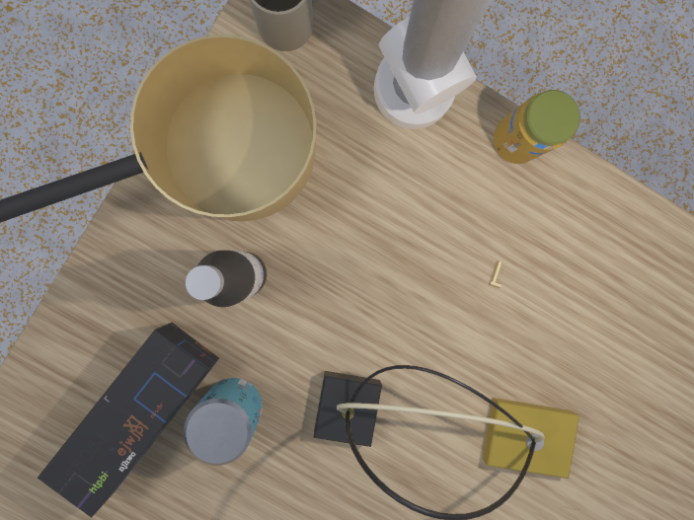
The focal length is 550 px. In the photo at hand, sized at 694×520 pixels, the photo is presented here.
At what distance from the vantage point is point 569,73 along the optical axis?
57.97 inches

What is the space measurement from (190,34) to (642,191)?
1.188 m

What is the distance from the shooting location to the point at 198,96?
70.5cm

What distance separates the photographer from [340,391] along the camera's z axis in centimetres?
68.4

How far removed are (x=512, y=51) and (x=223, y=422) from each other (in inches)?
50.52

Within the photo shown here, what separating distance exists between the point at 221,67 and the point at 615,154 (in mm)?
1201

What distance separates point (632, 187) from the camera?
0.730 m

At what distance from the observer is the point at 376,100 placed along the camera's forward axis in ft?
2.309

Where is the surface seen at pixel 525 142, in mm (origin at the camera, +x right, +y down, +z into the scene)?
(208, -136, 627)

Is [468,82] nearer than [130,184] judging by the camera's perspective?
Yes

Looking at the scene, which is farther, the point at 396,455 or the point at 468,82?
the point at 396,455

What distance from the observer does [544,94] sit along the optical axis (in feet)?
1.969

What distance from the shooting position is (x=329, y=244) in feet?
2.348

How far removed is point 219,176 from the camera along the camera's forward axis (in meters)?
0.706

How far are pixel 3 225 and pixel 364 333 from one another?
1161mm

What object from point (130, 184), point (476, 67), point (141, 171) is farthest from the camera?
point (476, 67)

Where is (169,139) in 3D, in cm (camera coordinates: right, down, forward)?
(-22.8, -15.4, 70.4)
